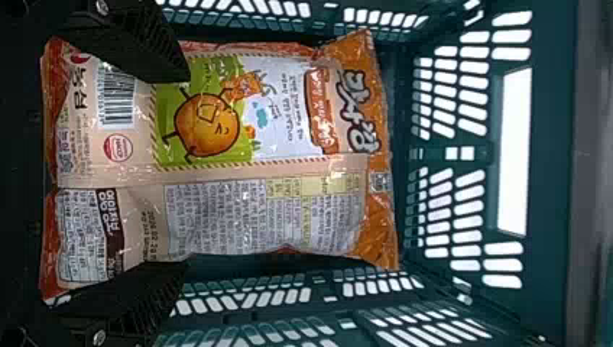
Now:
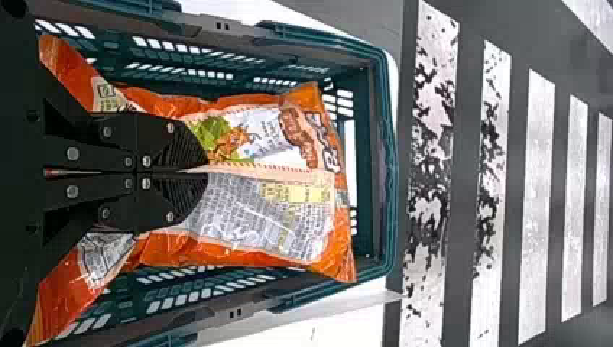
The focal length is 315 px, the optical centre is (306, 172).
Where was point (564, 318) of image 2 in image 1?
out of view
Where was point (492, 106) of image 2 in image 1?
out of view
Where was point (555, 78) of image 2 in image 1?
out of view
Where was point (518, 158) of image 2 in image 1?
out of view
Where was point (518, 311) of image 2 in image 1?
out of view
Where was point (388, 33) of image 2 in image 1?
out of view
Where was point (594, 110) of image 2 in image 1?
out of view
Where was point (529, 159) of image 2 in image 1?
out of view
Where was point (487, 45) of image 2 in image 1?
out of view
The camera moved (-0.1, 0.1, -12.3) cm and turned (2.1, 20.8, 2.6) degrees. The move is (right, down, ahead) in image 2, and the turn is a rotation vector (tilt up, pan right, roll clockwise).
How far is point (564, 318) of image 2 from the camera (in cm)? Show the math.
In image 1: out of view, so can't triangulate
Depth ≈ 305.9 cm
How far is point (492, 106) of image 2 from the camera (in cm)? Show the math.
In image 1: out of view, so can't triangulate
Depth ≈ 221.9 cm
